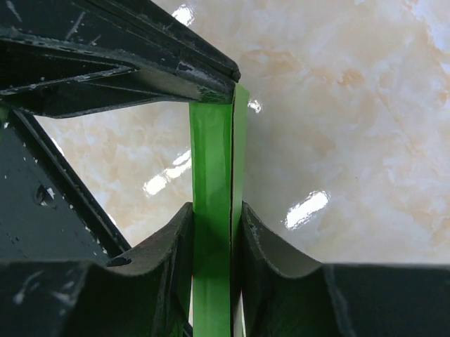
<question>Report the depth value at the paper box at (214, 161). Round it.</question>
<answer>12 cm</answer>
